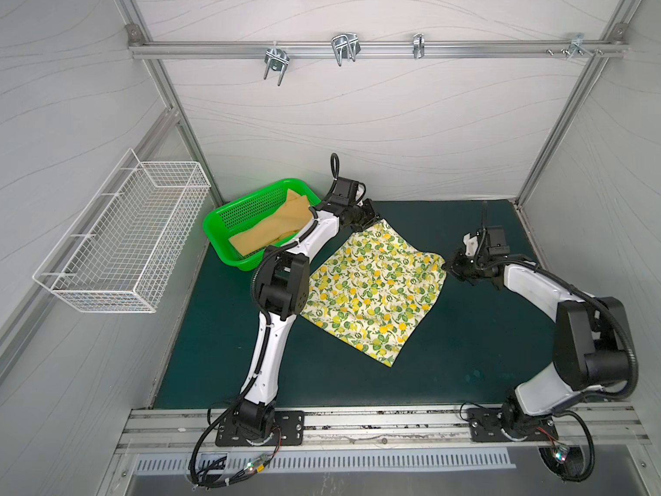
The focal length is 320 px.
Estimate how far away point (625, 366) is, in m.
0.463
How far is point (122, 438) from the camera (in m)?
0.738
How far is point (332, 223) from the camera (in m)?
0.751
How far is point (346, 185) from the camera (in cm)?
83.7
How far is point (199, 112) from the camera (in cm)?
97.6
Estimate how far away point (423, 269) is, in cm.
100.8
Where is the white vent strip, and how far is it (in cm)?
(145, 464), 70.8 cm
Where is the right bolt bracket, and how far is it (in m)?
(576, 44), 0.786 m
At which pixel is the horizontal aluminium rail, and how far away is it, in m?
(367, 50), 0.819 m
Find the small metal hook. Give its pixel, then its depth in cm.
(418, 50), 80.0 cm
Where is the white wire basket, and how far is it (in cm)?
(125, 248), 70.2 cm
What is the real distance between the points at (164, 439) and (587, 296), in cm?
93.1
